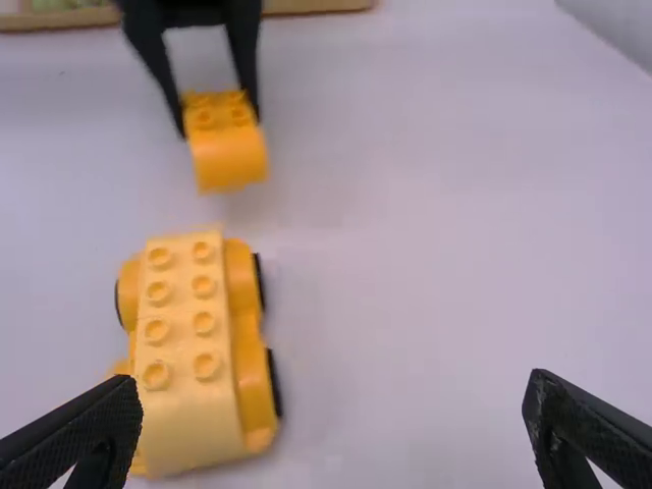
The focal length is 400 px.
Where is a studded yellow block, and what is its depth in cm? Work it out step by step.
Position in the image: (222, 131)
Edges: (189, 146), (261, 131)
Span in pixels = √((261 − 189)² + (146 − 131)²) = 74 px
True span ≈ 3.3 cm
Depth = focal length × true span / span in pixels = 400 × 3.3 / 74 = 17.8 cm
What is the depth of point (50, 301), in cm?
19.0
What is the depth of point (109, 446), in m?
0.083
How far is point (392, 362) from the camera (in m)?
0.180
